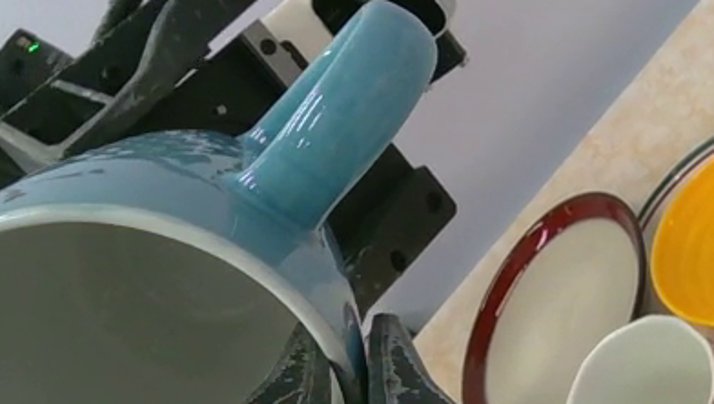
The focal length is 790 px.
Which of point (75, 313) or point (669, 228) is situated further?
point (669, 228)

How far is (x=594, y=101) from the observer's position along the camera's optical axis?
764 mm

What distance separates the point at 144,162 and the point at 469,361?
531 millimetres

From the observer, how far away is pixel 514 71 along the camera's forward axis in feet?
2.424

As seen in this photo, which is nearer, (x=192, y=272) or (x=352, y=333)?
(x=352, y=333)

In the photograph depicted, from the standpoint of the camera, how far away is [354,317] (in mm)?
129

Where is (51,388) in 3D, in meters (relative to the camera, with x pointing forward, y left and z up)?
(0.159, 0.061, -0.038)

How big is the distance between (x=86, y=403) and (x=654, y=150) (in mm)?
546

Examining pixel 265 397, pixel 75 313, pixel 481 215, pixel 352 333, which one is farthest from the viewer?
pixel 481 215

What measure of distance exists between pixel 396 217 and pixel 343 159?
14.3 cm

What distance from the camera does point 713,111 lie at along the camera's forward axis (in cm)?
58.7

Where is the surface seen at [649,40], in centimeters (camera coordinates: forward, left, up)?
(75.0, -28.1, 15.4)

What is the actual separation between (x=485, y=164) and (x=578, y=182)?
0.377 feet

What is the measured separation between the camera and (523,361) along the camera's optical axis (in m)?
0.603

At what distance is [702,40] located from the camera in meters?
0.646

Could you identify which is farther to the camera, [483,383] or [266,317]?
[483,383]

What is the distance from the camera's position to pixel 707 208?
47.0 cm

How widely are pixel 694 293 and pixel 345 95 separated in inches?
14.93

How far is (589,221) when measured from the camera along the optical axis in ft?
1.922

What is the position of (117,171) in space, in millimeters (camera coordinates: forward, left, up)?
(123, 37, 5)

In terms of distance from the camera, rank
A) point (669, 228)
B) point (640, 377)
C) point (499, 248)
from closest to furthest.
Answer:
point (640, 377) < point (669, 228) < point (499, 248)

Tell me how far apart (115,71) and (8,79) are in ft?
0.298

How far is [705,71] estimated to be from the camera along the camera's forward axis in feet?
2.025
